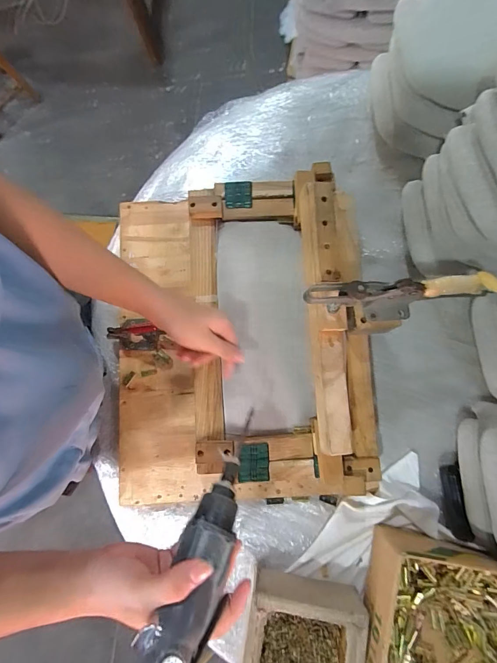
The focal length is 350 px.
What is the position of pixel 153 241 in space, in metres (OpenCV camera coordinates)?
(-0.180, -0.169, 0.663)

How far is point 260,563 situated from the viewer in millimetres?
567

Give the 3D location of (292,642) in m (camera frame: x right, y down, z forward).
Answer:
(0.067, 0.474, 0.538)

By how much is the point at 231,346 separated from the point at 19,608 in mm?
343

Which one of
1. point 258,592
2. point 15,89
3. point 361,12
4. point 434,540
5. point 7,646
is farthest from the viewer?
point 15,89

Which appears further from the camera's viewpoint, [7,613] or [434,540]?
[434,540]

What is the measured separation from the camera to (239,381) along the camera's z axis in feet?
1.802

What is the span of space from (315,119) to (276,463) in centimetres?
65.9

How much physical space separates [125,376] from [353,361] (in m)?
0.388

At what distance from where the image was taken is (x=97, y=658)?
1.256m

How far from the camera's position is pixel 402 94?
0.611 metres

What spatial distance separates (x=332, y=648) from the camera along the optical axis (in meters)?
0.533

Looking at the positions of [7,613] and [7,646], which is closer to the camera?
[7,613]

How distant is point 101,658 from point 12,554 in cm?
133.5

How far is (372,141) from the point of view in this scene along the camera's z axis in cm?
68.7

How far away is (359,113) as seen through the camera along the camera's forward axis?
0.702 metres

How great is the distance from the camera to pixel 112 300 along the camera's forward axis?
1.474 feet

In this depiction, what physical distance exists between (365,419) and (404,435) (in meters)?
0.109

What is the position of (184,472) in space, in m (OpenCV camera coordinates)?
(-0.106, 0.236, 0.587)

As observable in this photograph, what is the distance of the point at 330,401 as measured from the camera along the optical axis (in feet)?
1.633

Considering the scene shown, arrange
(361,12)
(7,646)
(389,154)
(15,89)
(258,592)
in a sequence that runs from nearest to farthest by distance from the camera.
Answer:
1. (258,592)
2. (389,154)
3. (361,12)
4. (7,646)
5. (15,89)

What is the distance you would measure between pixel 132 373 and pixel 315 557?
42.7 cm

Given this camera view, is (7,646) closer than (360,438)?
No
